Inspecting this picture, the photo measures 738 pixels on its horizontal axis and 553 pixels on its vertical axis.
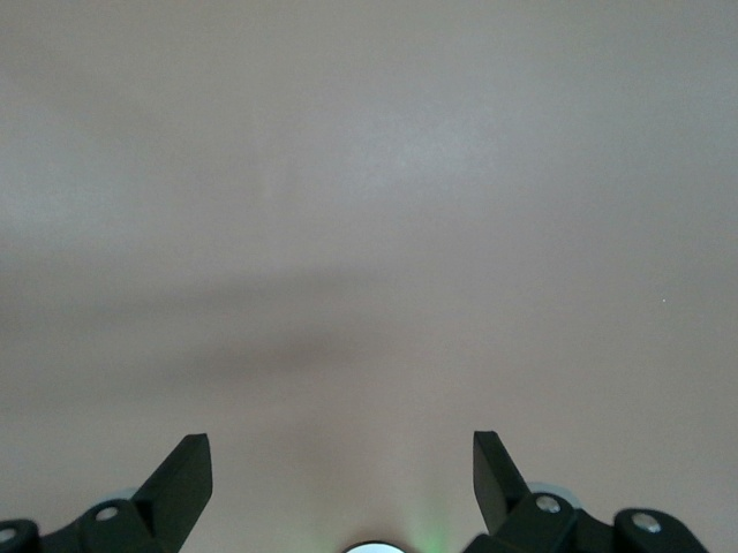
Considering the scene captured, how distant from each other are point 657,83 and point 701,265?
0.885 feet

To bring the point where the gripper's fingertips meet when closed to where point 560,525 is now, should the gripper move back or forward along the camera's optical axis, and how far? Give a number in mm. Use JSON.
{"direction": "back", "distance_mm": 67}

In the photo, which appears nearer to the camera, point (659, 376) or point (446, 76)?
point (446, 76)

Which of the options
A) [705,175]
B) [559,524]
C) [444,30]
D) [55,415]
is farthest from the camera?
[55,415]

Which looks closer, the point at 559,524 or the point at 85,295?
the point at 559,524

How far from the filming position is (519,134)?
24.18 inches

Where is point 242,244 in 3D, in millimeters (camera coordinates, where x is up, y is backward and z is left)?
(48, -636, 184)

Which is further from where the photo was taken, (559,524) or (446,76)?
(446,76)

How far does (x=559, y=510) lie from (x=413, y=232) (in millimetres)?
550

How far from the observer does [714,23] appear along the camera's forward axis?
591mm

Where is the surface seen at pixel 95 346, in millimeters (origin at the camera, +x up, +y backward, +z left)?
(-101, -657, 411)

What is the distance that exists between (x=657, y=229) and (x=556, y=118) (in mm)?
222

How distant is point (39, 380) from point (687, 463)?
3.353ft

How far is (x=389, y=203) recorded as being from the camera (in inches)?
24.79

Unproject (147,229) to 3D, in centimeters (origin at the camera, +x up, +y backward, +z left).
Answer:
(6.9, -62.9, 31.9)

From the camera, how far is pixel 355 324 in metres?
0.660

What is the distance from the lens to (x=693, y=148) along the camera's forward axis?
0.620 metres

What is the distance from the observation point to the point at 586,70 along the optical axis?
600 mm

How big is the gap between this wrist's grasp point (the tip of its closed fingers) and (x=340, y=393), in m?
0.530

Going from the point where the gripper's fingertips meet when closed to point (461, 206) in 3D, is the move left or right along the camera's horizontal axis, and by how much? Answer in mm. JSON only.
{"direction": "right", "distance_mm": 138}

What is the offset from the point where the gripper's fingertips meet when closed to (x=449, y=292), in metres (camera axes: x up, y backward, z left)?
(0.040, -0.490, -0.124)

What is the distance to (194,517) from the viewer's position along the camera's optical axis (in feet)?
0.441

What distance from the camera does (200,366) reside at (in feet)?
2.187

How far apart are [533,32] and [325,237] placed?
0.393 m

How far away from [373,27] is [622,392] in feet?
2.123

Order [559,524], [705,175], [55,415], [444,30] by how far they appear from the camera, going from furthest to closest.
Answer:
[55,415]
[705,175]
[444,30]
[559,524]

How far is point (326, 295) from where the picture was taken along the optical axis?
652mm
